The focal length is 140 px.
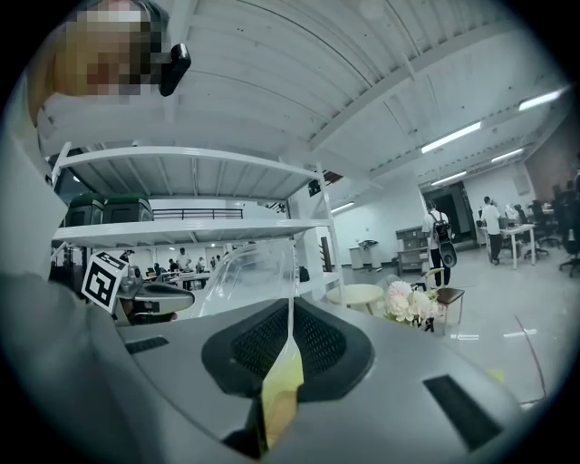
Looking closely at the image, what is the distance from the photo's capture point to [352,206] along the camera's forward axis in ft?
15.601

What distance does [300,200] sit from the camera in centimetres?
154.4

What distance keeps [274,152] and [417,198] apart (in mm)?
4032

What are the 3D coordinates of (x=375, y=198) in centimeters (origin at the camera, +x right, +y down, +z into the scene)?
(279.5, -112.5, 404.5)

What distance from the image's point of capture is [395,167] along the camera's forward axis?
2519 millimetres

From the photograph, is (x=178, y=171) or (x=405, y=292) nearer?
(x=405, y=292)

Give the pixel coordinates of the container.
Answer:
[246, 273]

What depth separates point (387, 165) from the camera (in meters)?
2.662

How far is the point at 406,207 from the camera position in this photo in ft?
10.815

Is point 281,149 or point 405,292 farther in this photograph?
point 281,149

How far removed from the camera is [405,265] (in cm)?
324.1

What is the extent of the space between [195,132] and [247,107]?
0.662m

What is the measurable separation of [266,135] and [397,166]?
289.0cm

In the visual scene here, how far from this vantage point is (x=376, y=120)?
4.921 ft

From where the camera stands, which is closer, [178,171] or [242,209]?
[178,171]

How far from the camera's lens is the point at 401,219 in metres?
3.452

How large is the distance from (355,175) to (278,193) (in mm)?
2192

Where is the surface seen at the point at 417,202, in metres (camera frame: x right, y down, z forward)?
(3.587, -0.839, 3.035)
